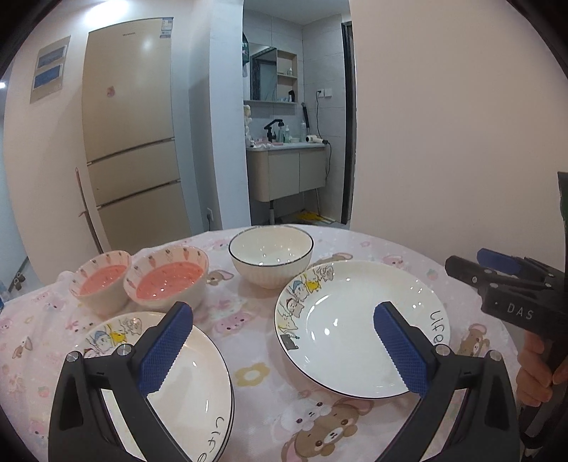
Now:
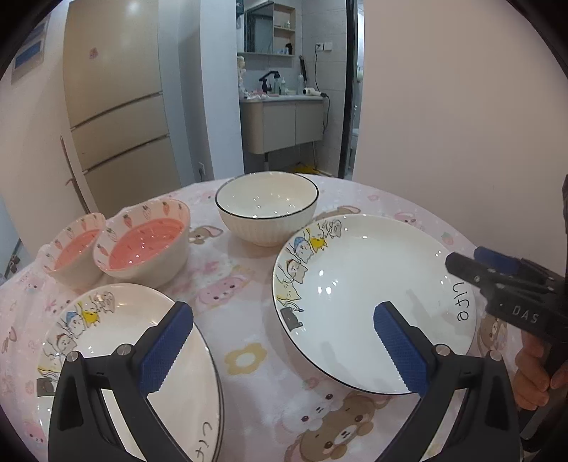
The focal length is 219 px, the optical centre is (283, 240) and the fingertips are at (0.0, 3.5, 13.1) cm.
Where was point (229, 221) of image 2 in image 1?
[240, 267]
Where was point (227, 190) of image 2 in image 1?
[238, 240]
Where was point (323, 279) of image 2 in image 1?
[316, 313]
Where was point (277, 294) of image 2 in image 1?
[278, 324]
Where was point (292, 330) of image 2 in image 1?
[290, 350]
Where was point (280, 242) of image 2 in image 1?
[281, 285]
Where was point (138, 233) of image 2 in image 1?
[161, 272]
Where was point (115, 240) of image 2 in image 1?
[141, 276]
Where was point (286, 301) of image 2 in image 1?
[285, 330]
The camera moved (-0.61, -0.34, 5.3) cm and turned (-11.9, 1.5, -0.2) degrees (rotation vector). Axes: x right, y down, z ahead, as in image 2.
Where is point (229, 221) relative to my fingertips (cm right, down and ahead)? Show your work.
Match in image 1: (240, 267)
Lens distortion: small
With the camera's turn undone = (240, 267) rotated by (11.9, -1.5, 0.2) degrees = (234, 221)
Disparity in x = 234 - 229 = 5 px, too small to triangulate
Estimated depth: about 21.5 cm
Right of the camera: about -5.5 cm
Down from the camera: about -1.9 cm
From the fingertips = (right, down, depth) - fingertips = (-5.5, -1.9, 21.5) - (0.0, 3.5, 13.1) = (-5.5, -5.4, 8.4) cm
Between the fingers? no
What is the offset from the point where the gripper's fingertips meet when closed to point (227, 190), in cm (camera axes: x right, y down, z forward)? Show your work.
Match in image 1: (238, 240)
Lens distortion: small
With the camera's turn undone = (238, 240) rotated by (11.9, -1.5, 0.2) degrees = (231, 194)
Disparity in x = 231 - 227 = 4 px, too small to triangulate
Estimated depth: about 25.5 cm
Right of the camera: about -6.9 cm
Down from the camera: about -6.1 cm
From the fingertips = (right, down, depth) - fingertips = (-6.9, -6.1, 25.5) - (0.0, 3.5, 13.1) = (-6.9, -9.6, 12.4) cm
Between the fingers? no
